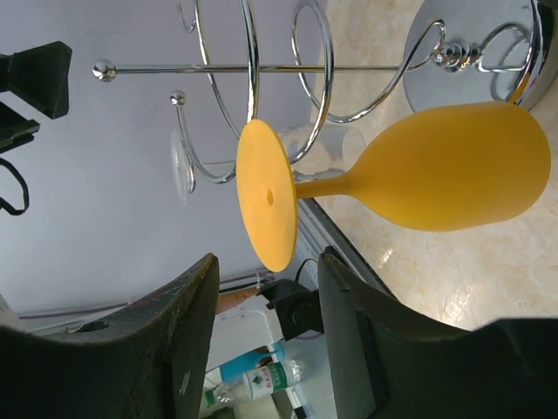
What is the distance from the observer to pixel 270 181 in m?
0.165

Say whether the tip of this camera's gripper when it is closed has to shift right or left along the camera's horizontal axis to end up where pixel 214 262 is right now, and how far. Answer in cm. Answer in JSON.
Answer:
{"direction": "left", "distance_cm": 2.1}

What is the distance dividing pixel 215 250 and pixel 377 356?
75.5 centimetres

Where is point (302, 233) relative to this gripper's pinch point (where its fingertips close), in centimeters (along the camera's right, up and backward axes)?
(5.3, -2.3, -55.3)

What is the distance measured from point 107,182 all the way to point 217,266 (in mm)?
539

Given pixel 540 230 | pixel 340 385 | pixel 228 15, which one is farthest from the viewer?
pixel 228 15

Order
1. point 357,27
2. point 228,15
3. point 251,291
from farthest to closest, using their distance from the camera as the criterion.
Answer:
point 251,291
point 228,15
point 357,27

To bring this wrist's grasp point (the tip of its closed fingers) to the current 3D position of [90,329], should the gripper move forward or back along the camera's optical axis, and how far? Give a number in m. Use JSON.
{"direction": "back", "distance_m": 0.080}

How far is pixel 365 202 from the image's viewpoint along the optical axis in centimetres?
19.7

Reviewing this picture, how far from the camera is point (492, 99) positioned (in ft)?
0.912

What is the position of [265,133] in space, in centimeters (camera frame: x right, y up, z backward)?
(-0.6, 3.6, -15.4)

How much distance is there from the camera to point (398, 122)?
0.208 meters

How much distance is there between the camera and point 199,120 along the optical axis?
599 millimetres

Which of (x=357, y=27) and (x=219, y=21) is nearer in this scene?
(x=357, y=27)

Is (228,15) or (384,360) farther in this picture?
(228,15)

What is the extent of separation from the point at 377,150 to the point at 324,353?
23.08 inches

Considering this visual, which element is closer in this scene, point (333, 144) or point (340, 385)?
point (340, 385)

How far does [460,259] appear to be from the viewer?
357 millimetres

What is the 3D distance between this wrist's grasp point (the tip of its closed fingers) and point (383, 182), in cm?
7.9

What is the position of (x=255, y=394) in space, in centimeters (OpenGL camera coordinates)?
(-5.4, -42.8, -80.0)

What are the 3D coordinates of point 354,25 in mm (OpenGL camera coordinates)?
(101, 248, -452)

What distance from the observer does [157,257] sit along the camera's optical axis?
2.453ft

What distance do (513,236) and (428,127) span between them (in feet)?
0.586

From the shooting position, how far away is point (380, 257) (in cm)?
48.3

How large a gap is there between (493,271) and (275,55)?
464mm

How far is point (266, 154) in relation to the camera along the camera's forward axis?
0.159 metres

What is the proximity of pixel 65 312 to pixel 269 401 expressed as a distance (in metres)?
0.813
